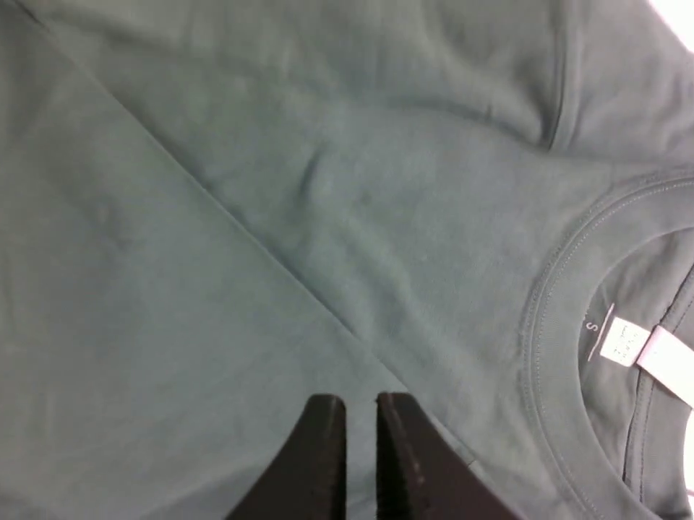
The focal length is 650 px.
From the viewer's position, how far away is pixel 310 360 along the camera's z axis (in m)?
0.29

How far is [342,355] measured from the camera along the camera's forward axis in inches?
11.62

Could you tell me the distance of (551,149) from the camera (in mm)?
303

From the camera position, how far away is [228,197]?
0.29 meters

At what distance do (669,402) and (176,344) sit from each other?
0.749 ft

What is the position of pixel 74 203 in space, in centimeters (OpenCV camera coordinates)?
(-11.6, -2.4, 28.1)

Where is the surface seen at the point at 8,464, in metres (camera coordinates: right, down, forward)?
(-0.145, 0.087, 0.279)

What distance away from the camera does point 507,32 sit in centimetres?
29.9

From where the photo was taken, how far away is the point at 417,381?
0.980 feet

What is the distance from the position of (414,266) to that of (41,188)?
165 millimetres

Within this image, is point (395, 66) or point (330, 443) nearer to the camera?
point (330, 443)

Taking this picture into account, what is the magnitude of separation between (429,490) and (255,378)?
0.714ft

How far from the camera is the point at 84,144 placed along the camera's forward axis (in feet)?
0.92

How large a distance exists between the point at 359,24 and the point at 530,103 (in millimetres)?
85

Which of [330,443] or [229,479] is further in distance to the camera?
[229,479]

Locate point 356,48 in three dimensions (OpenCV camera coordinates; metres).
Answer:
(0.004, -0.095, 0.295)

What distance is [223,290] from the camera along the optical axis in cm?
28.9

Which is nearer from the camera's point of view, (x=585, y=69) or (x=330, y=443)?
(x=330, y=443)

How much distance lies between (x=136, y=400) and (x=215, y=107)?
13.2 cm

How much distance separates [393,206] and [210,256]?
0.08 metres

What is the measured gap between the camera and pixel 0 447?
279 millimetres
